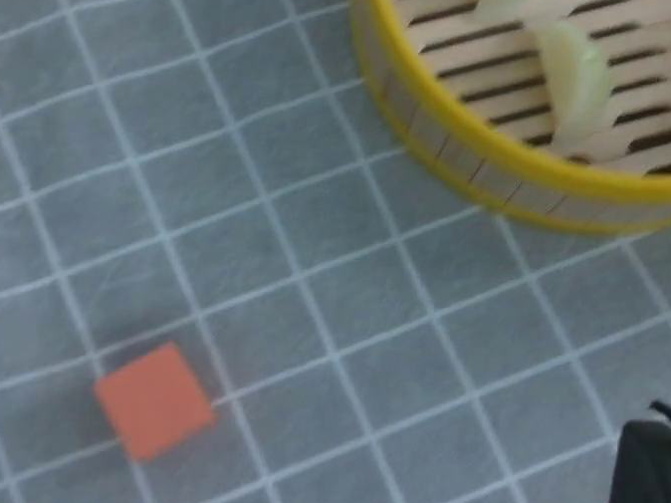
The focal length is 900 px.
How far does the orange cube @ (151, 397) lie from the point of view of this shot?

I'd estimate 35.1 centimeters.

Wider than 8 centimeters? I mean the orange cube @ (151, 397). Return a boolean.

false

